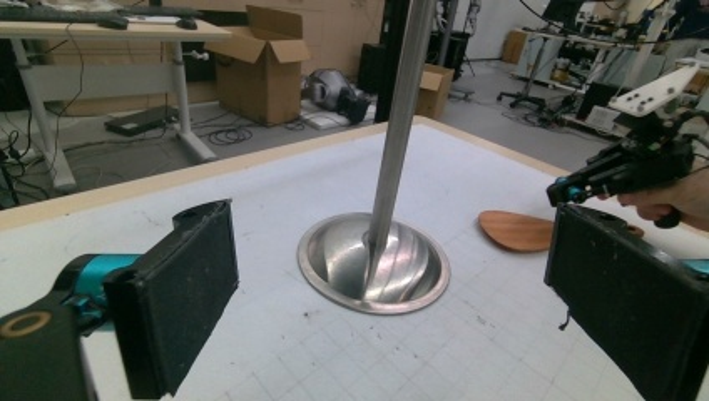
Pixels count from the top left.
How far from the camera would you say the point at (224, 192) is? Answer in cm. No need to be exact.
44

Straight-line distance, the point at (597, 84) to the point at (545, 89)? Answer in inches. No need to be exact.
48

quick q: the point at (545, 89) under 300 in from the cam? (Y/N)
Y

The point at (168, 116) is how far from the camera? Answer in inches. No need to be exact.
86

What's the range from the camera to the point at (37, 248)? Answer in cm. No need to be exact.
32

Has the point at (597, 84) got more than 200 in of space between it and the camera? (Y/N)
N

